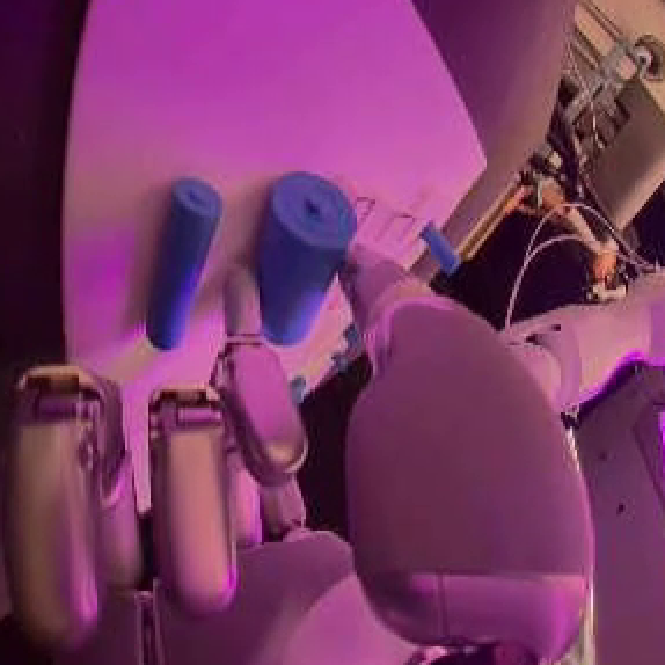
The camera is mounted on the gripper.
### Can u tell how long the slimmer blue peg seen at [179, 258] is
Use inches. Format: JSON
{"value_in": 2}

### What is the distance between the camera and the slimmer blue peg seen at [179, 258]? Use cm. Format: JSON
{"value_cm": 8}

